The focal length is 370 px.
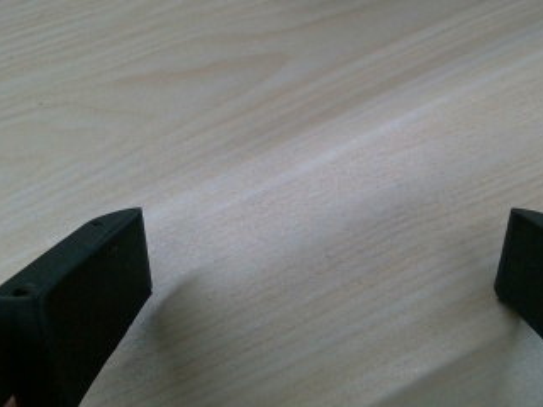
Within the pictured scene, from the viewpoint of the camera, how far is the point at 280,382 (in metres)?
0.118

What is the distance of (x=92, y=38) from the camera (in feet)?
0.695

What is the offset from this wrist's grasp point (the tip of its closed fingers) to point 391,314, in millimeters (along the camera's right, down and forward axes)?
(26, 30, 11)

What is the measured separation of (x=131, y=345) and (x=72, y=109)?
122 mm

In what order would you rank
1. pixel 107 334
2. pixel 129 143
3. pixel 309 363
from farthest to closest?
1. pixel 129 143
2. pixel 309 363
3. pixel 107 334

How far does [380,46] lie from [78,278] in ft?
0.578

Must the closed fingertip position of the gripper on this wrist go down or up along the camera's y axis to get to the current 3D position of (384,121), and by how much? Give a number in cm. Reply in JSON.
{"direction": "up", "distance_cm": 4.5}

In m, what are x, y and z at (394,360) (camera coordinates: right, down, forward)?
(0.040, 0.051, 0.117)

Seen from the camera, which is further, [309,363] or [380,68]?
[380,68]

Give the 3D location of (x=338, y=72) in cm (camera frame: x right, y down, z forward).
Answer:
(3.3, -6.5, 18.1)

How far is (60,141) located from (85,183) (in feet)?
0.100

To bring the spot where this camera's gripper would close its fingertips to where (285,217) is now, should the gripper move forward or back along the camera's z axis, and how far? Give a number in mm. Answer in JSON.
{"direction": "forward", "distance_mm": 33}

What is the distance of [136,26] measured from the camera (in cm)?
21.3

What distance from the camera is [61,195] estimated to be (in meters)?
0.162

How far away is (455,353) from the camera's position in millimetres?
116

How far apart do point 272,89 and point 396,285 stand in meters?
0.108

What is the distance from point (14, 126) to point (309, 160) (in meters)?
0.145

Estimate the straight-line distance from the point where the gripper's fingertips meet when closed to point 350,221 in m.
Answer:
0.033

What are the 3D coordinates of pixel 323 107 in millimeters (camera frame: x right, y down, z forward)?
(24, -45, 170)

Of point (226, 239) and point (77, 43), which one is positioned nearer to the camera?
point (226, 239)

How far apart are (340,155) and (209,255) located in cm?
6.8

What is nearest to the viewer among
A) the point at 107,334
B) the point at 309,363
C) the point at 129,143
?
the point at 107,334

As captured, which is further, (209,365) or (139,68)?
(139,68)

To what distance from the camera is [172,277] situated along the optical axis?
0.139m

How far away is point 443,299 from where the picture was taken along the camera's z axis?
12.4 centimetres

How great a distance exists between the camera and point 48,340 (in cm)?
6.3

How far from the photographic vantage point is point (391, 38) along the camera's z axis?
0.621ft
